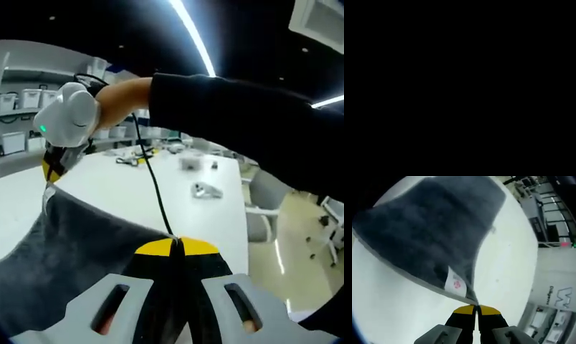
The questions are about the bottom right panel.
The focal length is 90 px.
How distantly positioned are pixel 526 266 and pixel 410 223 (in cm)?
70.5

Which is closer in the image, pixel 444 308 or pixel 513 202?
pixel 444 308

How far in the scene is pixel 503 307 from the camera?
1.232ft

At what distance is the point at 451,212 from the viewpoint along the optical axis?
0.773 ft

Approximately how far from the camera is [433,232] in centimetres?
21.3

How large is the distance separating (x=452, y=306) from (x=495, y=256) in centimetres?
25.5

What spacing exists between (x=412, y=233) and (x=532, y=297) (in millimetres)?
2691

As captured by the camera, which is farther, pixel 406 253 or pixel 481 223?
pixel 481 223

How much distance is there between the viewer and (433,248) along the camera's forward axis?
0.701 feet

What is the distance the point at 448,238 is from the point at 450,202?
12.6 centimetres

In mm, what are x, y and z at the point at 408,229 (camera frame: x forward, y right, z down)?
(176, -143, -80)

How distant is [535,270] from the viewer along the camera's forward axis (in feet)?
2.17

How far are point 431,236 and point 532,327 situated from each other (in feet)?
7.78

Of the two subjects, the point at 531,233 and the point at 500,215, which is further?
the point at 531,233

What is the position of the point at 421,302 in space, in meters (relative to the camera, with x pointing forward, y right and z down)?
(0.202, -0.124, 0.116)

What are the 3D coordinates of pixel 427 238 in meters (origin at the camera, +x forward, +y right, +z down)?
(0.206, -0.095, -0.057)

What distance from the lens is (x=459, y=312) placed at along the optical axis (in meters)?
0.08

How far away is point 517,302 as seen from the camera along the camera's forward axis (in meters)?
0.46

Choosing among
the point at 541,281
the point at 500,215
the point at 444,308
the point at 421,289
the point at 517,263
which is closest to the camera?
the point at 421,289

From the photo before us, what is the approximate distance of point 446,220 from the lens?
23.2cm

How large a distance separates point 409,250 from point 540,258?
9.407ft

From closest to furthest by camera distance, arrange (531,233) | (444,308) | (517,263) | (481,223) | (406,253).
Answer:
(406,253) < (444,308) < (481,223) < (517,263) < (531,233)

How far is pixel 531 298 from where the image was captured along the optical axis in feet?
5.33
